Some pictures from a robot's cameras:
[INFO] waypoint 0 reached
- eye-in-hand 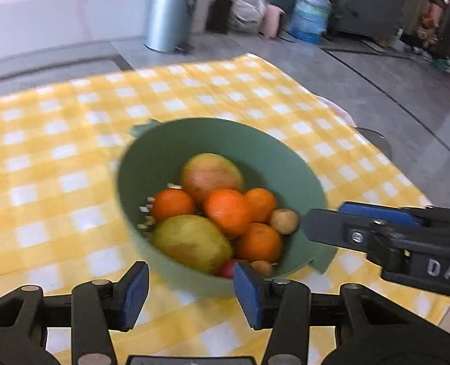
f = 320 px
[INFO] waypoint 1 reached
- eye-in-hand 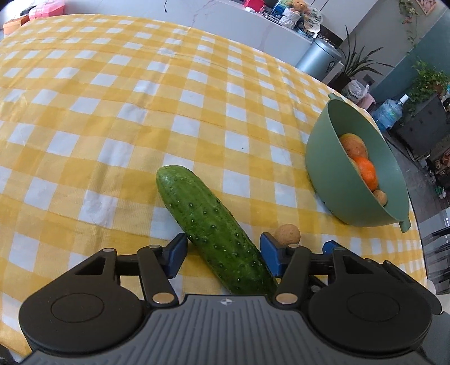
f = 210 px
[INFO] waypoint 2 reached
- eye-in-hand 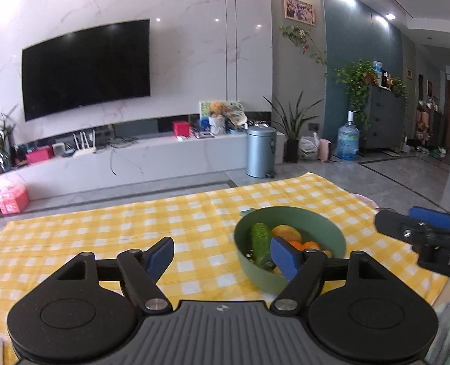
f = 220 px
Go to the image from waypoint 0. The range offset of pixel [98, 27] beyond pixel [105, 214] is 113.7 cm.
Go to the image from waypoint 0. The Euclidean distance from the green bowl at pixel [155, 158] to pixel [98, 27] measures 149.7 cm.
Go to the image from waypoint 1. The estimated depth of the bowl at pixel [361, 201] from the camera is 18.6 cm.
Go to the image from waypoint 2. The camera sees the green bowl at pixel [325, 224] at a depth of 38.2 cm.
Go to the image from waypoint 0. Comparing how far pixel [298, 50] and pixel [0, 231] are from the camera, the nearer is pixel [0, 231].
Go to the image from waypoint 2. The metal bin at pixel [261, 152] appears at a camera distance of 172.1 cm.
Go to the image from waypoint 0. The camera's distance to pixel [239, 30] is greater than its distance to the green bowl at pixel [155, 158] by 172.0 cm.
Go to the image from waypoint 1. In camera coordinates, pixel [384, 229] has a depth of 29.6 cm.
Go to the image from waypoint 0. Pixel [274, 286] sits 10.5 cm from the camera.
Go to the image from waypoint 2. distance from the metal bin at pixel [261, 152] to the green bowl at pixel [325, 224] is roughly 138.0 cm
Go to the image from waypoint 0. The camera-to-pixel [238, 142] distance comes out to 35.8 cm.
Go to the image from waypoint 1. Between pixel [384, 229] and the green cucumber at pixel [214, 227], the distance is 33.8 cm.
